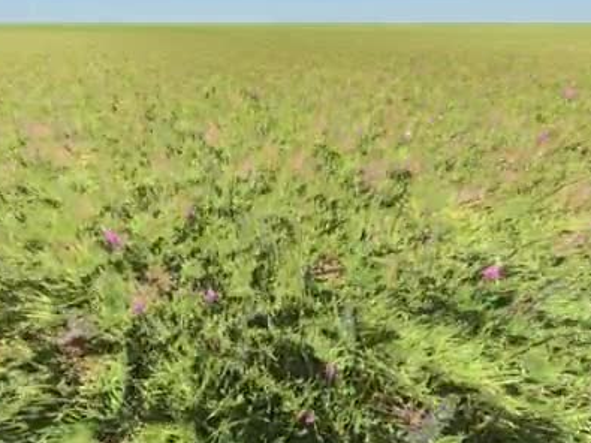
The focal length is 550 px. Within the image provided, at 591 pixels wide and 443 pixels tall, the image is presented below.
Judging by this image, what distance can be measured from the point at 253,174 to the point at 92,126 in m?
2.52

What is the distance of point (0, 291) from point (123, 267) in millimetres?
552

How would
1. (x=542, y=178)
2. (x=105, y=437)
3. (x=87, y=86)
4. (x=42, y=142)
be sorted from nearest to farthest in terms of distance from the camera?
(x=105, y=437), (x=542, y=178), (x=42, y=142), (x=87, y=86)

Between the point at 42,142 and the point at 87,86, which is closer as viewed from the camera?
the point at 42,142

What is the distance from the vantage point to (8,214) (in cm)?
276

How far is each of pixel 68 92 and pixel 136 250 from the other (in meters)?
6.67

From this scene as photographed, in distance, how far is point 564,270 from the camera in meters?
2.33

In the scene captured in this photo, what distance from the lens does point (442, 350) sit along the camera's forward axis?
1.96 meters

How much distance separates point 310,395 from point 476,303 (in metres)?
0.76

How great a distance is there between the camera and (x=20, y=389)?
1.87 metres

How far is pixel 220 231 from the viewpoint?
2.53 metres

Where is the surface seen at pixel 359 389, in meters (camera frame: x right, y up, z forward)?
(0.22, -0.59, 1.97)

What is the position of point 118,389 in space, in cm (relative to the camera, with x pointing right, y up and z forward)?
(-63, -60, 191)

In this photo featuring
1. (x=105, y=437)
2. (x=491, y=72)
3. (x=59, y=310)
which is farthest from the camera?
(x=491, y=72)

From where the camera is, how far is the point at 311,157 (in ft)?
12.7

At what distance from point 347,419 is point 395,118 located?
4.30m

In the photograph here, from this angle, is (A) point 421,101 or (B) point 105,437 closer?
(B) point 105,437

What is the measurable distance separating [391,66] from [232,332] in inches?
495

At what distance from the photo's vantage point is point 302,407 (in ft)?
6.19

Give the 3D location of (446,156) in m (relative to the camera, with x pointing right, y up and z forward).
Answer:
(1.05, 0.46, 4.01)

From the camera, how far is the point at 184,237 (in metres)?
2.60

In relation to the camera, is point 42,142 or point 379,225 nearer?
point 379,225

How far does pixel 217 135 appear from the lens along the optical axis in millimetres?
4610
